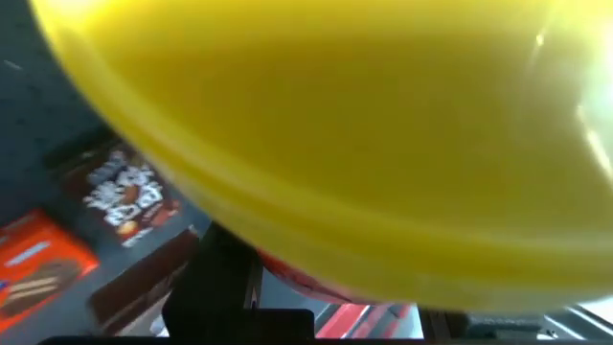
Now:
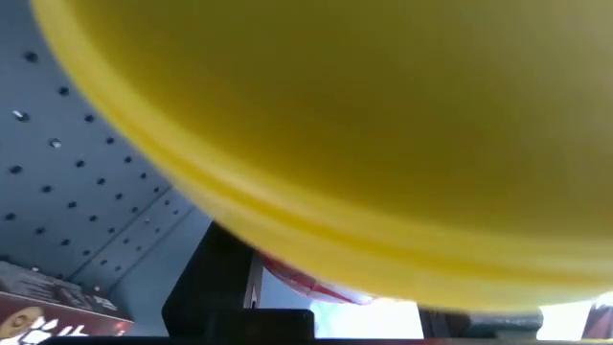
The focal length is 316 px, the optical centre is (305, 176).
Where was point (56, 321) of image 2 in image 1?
[151, 172]
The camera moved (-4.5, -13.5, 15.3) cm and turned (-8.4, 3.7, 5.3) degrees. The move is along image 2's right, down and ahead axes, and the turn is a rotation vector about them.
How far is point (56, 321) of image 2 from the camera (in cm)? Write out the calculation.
Same point in image 1: (151, 172)
Lens distortion: small
Corrected for the turn = (151, 172) rotated by (8.4, -3.7, -5.3) degrees = (121, 140)
Parallax in y = 140 - 321 = -181 px
Pixels from centre = 140 - 176 = -36 px
Depth = (focal length × move down - pixels from centre × move ahead) / parallax = (316 × (-13.5) - (-36) × 15.3) / (-181) = (-4266 - (-550.8)) / (-181) = -3715.2 / (-181) = 20.5 cm
